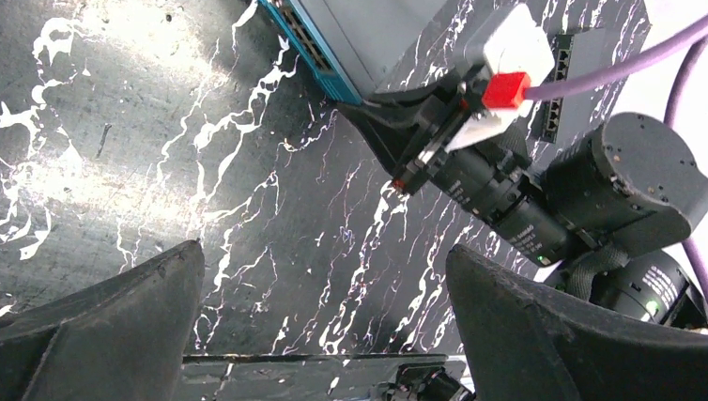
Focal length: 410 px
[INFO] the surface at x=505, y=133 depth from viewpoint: 28.1 cm
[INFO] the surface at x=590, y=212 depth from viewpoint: 24.3 cm
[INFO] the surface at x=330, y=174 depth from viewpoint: 39.0 cm
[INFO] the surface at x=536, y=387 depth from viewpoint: 8.7 cm
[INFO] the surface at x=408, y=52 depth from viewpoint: 40.6 cm
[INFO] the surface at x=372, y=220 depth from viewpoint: 45.1 cm
